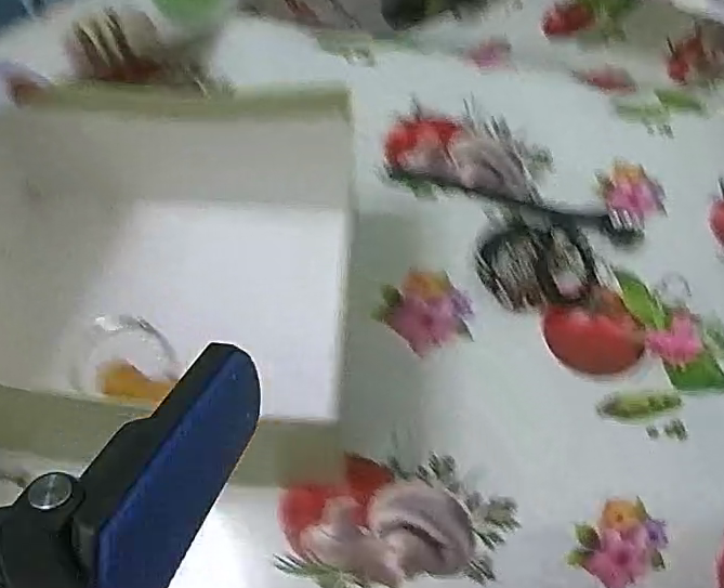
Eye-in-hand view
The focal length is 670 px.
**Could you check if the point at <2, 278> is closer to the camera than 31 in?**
yes

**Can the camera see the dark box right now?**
no

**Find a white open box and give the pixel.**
<139, 250>

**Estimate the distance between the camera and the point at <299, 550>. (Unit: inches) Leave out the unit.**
13

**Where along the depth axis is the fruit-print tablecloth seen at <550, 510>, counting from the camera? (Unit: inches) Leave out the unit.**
13

